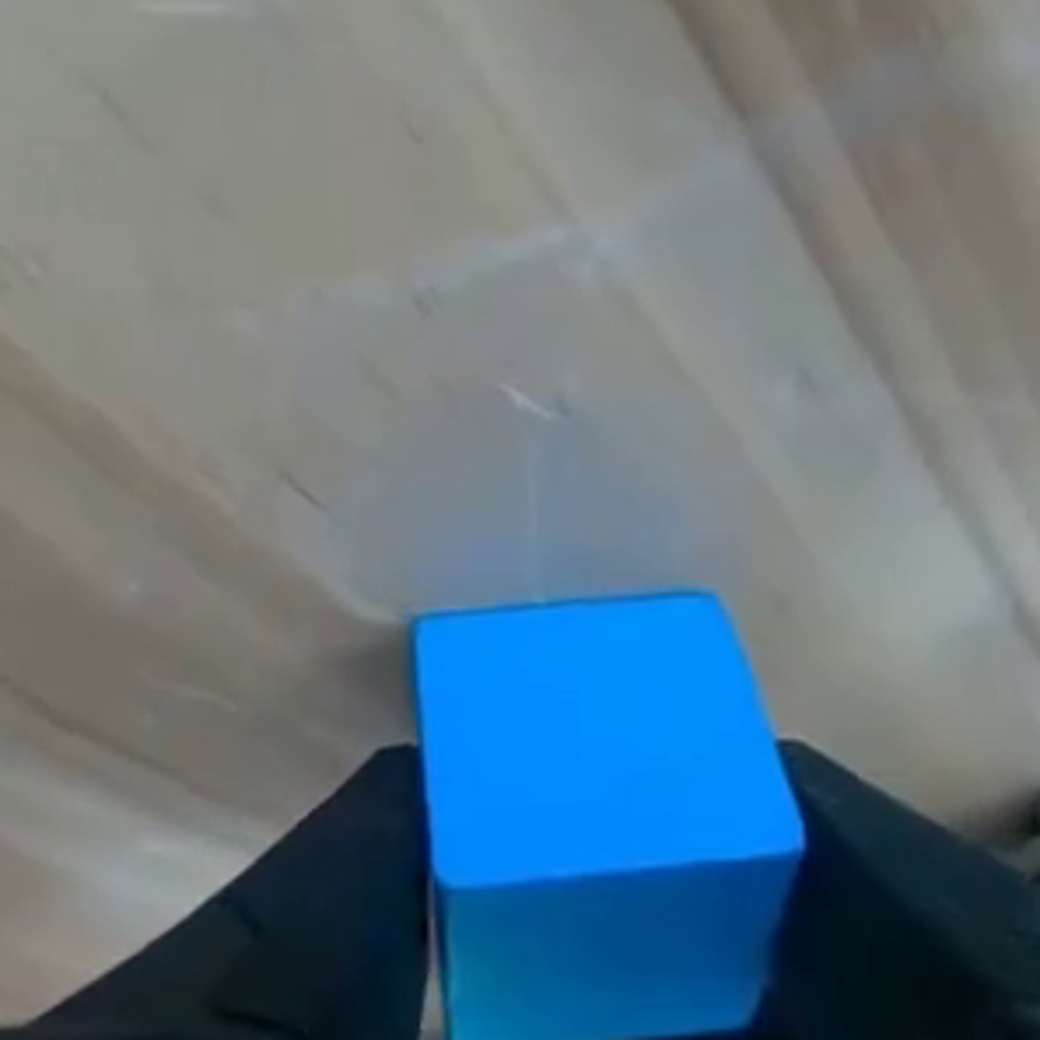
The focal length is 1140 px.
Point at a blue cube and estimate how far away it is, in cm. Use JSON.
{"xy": [593, 817], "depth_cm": 9.1}
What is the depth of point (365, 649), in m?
0.115
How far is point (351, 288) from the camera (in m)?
0.087
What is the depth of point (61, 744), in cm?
11.9
